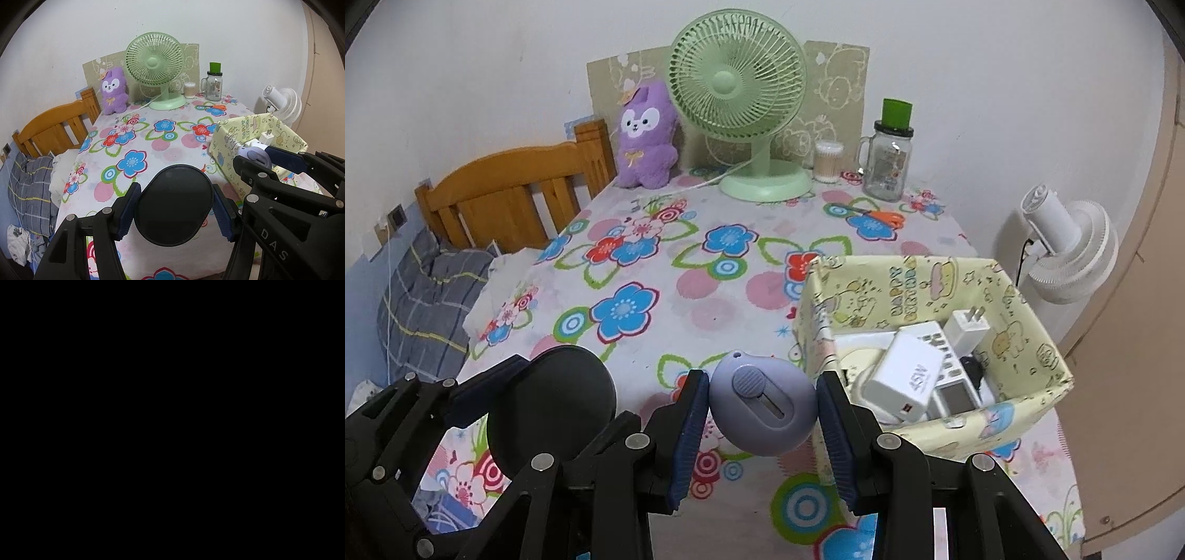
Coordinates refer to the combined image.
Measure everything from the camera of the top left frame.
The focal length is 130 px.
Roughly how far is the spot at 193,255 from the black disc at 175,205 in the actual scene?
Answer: 15.0cm
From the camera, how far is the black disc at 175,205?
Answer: 9.7cm
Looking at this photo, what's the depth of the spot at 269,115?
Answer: 29.0cm
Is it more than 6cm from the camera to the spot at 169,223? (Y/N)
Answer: Y
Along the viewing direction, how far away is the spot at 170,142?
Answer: 37.6cm
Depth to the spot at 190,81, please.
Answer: 63.2cm
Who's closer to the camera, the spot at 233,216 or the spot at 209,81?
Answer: the spot at 233,216
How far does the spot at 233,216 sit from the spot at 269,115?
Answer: 34.9cm
